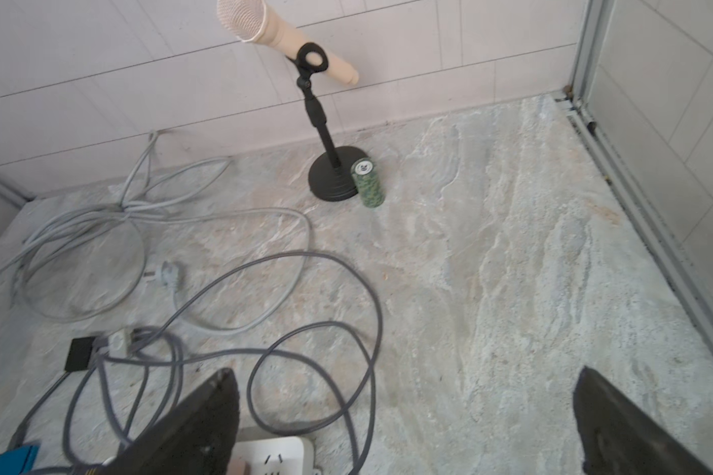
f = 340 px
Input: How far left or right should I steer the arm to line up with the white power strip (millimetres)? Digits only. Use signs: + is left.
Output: +115
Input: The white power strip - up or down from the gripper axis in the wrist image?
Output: down
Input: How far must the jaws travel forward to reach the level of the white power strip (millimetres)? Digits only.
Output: 128
